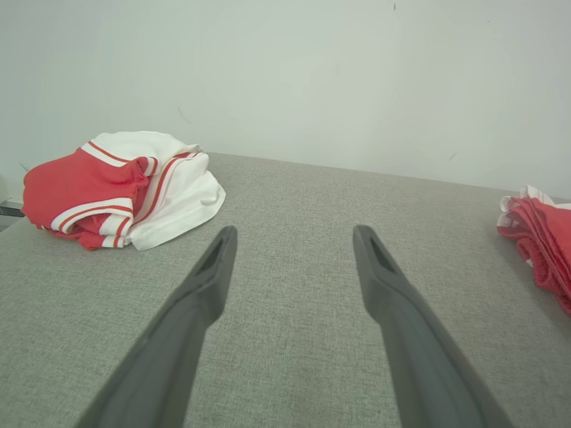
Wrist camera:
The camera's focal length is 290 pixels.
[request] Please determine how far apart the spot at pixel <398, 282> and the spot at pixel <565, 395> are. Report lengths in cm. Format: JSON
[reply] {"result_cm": 20}
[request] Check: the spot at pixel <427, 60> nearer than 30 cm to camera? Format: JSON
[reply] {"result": false}
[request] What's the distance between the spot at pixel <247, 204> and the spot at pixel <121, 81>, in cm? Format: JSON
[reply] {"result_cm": 50}
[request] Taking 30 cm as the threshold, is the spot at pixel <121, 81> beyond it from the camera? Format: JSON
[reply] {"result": true}
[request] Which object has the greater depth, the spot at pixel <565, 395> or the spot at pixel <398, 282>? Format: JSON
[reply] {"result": "spot at pixel <565, 395>"}
